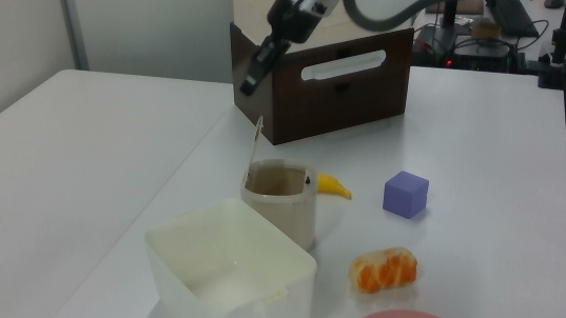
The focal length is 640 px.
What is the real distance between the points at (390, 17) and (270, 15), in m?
0.22
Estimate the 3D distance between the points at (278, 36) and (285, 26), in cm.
1.8
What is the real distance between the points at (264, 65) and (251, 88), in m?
0.09
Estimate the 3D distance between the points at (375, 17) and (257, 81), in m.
0.28
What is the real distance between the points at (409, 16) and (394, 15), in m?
0.02
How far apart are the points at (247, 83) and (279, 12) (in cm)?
14.0
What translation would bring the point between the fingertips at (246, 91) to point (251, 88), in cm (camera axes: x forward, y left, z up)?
-1.4, -0.8, 0.0
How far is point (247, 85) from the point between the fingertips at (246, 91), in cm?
1.9
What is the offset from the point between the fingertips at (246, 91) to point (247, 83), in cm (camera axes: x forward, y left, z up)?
-2.2, -0.1, 0.7
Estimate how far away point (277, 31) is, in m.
0.99
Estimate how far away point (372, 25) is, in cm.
85.2
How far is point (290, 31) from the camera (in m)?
0.98
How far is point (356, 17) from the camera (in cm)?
85.3
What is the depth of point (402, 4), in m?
0.82
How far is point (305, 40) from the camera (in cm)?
100.3
